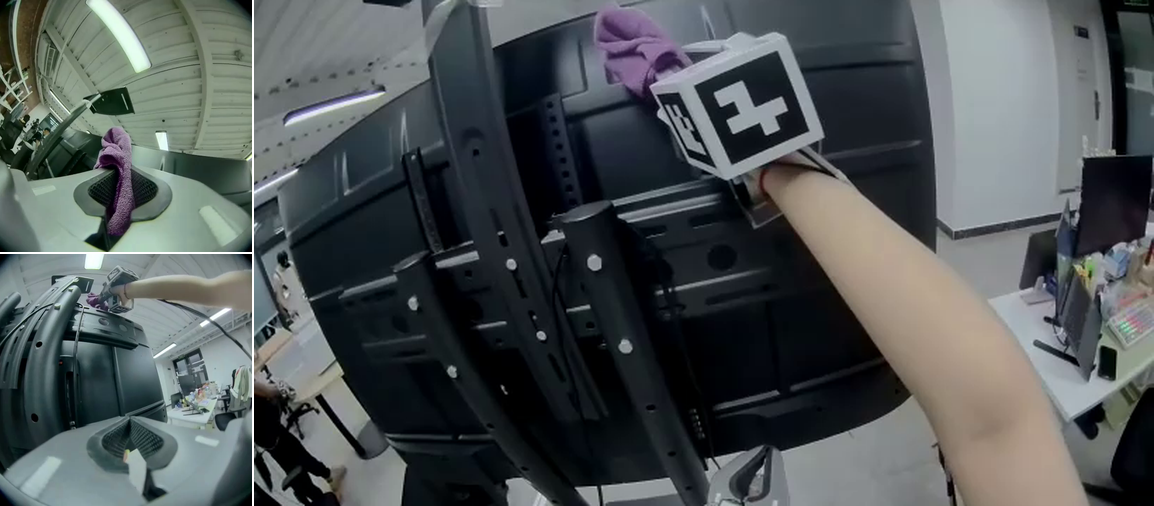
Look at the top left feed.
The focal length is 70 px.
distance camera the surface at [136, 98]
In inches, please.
Estimated at 56.3 inches.
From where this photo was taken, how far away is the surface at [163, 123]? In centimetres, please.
157.9 centimetres.
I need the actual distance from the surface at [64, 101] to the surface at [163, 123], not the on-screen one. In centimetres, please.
It's about 364.4 centimetres.
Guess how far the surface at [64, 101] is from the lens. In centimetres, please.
Maybe 249.3 centimetres.
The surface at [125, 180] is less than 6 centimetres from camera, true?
no
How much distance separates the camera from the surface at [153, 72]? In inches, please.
Looks like 38.0 inches.
